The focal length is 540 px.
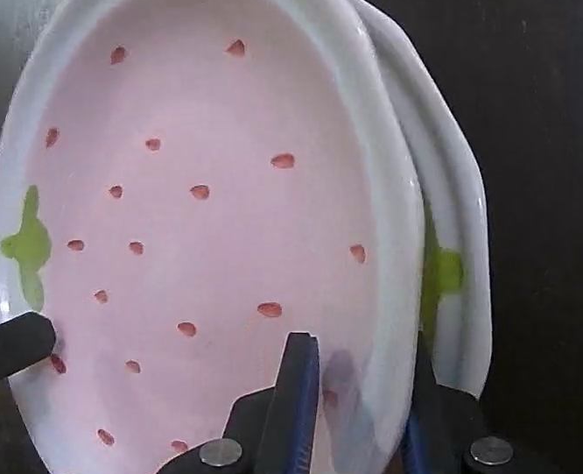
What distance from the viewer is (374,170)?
0.099 meters

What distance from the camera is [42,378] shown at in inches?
7.74

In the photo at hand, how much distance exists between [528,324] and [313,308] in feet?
0.185

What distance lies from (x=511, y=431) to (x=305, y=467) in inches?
2.97

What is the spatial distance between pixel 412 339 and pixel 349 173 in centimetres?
4.3

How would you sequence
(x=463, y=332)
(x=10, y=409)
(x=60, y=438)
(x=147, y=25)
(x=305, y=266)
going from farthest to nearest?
1. (x=10, y=409)
2. (x=60, y=438)
3. (x=147, y=25)
4. (x=305, y=266)
5. (x=463, y=332)

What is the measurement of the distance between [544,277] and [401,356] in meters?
0.058

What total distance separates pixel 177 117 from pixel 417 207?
0.311 feet

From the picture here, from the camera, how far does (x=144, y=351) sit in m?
0.178

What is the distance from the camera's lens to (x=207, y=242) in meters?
0.159

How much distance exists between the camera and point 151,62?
0.163 meters

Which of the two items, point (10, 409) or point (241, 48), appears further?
point (10, 409)

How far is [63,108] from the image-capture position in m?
0.186

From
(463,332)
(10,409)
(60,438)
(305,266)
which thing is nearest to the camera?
(463,332)

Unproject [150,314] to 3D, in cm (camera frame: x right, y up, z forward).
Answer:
(-4.8, -2.6, 17.6)

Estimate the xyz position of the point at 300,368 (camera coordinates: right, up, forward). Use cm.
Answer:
(0.2, -2.6, 10.5)

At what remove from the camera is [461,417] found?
0.087 m

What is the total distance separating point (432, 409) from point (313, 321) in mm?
50

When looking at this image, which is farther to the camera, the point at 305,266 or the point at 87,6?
the point at 87,6

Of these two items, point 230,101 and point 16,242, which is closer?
point 230,101

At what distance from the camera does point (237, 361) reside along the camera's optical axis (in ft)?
0.505

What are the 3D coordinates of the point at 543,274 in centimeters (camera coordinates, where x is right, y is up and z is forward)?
(6.4, -1.0, 12.8)

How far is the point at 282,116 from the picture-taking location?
0.442 ft
